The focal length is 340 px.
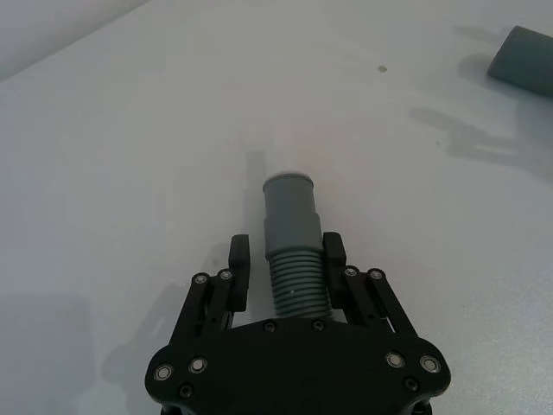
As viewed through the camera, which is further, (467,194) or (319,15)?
(319,15)

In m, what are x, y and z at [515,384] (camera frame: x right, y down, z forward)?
(0.100, 0.073, 0.141)

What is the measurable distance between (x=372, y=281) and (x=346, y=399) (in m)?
0.062

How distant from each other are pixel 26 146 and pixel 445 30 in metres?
0.305

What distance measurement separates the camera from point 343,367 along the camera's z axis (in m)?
0.091

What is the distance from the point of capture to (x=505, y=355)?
0.480ft

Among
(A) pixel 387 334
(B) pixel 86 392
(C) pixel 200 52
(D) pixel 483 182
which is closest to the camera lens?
(A) pixel 387 334

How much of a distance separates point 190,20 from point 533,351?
0.313 meters

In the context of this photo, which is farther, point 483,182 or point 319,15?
point 319,15

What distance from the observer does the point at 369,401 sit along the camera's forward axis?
0.083 m

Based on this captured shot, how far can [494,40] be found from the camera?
9.70 inches

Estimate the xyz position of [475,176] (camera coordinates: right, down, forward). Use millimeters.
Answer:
(114, -18, 192)

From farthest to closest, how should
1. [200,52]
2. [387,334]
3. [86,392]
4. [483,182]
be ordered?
[200,52], [483,182], [86,392], [387,334]

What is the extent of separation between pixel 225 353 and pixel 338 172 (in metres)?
0.127

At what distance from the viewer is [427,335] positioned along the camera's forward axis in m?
0.152

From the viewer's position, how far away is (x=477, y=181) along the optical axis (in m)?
0.190

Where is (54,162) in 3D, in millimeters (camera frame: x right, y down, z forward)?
(-137, -29, 209)

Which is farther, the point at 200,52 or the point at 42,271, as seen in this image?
the point at 200,52

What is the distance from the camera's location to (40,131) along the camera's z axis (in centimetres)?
22.3

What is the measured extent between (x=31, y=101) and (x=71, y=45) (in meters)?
0.067

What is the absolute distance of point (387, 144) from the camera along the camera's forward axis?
0.205 m

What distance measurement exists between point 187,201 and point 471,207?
15.6cm

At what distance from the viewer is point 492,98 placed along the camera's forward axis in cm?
22.0
